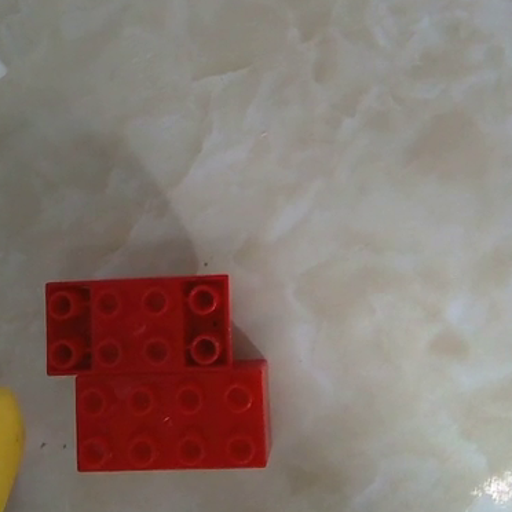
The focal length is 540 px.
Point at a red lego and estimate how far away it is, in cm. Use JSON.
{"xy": [194, 417], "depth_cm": 17.5}
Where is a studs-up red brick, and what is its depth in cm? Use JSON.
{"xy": [167, 401], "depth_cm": 17.6}
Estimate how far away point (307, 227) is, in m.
0.200
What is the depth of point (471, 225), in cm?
19.6
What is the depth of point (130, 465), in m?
0.176
